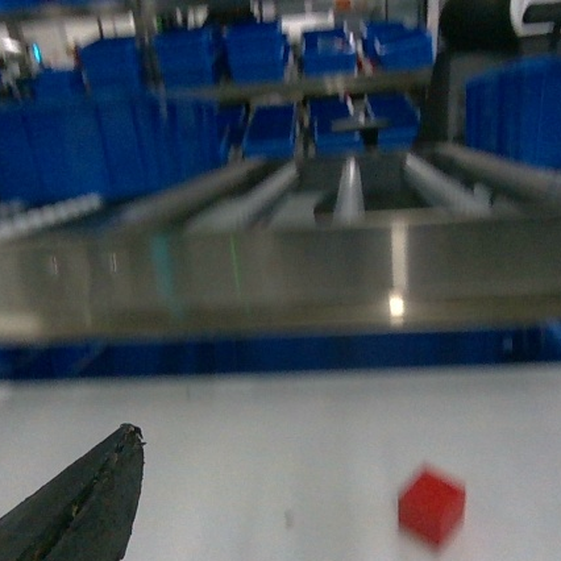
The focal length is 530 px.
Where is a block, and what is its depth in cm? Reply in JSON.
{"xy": [432, 506], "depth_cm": 35.2}
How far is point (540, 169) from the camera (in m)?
0.819
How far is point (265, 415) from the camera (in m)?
0.492
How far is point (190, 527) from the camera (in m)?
0.391
